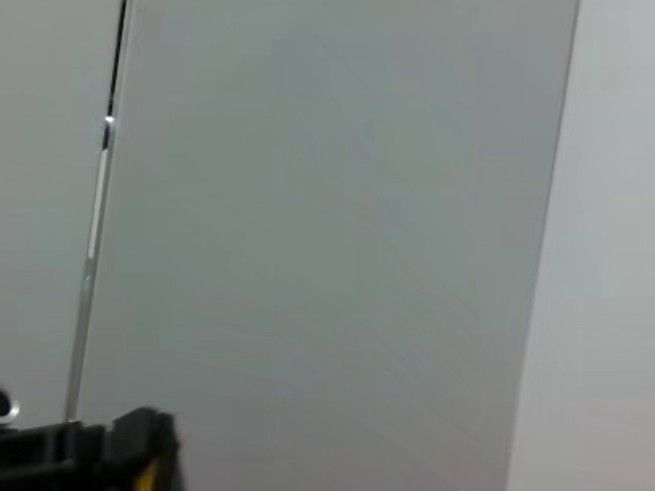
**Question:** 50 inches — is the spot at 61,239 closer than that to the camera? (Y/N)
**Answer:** Y

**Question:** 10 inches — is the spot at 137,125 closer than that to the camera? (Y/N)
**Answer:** N

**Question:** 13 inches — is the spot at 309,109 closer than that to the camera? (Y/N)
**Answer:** N

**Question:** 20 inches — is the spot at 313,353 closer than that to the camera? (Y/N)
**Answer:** N

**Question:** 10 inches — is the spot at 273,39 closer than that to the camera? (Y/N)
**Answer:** N

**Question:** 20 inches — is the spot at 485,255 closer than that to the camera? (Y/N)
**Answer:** N

